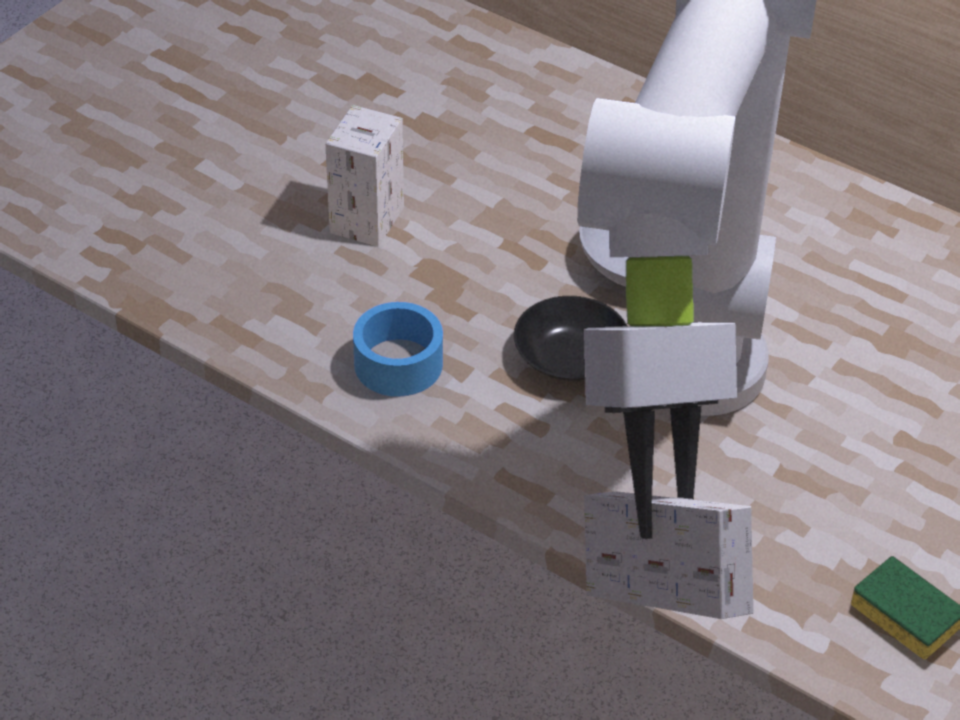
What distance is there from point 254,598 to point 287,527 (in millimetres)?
142

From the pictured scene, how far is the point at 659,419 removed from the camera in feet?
7.049

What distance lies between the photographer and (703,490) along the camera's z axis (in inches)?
81.90

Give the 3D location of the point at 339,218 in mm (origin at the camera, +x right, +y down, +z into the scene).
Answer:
(-161, -162, 2321)

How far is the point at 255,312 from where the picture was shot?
2.252 metres

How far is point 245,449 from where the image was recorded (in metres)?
3.211

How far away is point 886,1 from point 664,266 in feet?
3.332

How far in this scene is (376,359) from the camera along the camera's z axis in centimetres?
213.7

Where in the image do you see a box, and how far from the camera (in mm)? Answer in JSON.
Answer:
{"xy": [676, 558], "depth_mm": 1669}

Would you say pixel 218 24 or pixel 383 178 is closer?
pixel 383 178

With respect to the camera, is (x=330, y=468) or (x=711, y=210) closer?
(x=711, y=210)

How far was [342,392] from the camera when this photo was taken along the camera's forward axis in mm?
2169

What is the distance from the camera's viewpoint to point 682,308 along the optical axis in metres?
1.673

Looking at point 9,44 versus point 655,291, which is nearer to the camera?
point 655,291

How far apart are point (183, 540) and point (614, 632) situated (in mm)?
667

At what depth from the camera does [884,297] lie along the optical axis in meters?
2.283

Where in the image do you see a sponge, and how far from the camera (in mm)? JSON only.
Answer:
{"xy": [907, 607], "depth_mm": 1945}

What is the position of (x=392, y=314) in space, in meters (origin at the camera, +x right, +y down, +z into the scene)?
(-0.095, -0.049, 2.197)

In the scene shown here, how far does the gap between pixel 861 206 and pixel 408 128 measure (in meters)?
0.553
